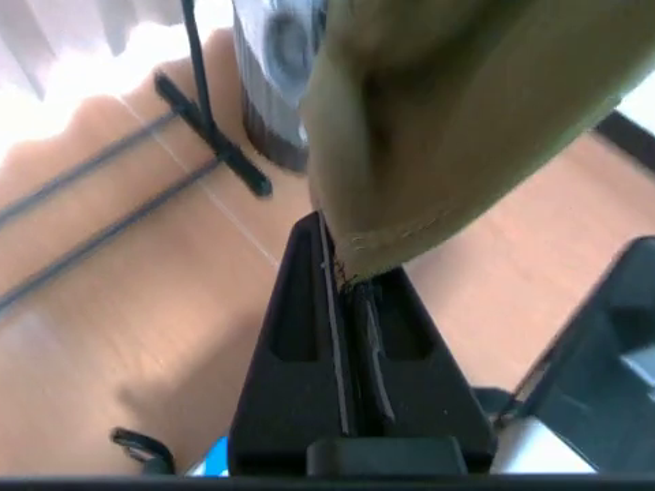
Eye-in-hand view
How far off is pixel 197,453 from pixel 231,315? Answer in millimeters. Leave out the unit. 236
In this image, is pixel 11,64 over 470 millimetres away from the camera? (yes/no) yes
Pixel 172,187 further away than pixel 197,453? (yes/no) yes
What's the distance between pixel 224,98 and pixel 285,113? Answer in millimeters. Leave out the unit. 327
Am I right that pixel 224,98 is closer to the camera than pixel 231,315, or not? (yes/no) no
